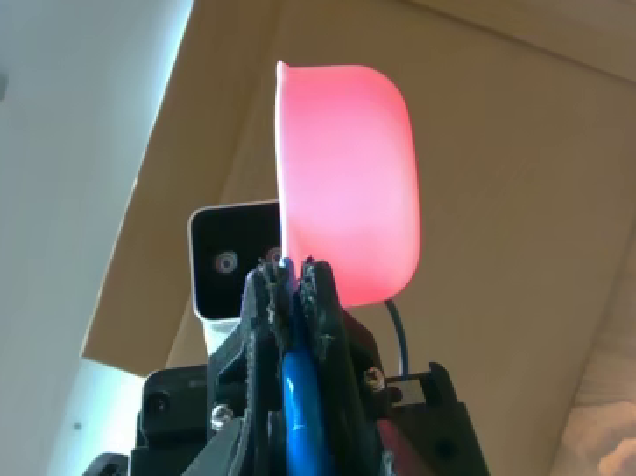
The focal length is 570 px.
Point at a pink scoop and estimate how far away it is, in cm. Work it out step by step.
Location: (342, 121)
Endpoints: (340, 65), (355, 304)
Size in the image = sqrt((355 - 340)^2 + (304 - 65)^2) = 239 px
Actual size ≈ 6.1 cm
Distance from the camera = focal length * actual size / size in the image = 570 * 6.1 / 239 = 14.5 cm
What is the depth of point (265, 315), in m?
0.102
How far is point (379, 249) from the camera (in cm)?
14.0
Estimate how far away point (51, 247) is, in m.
2.260
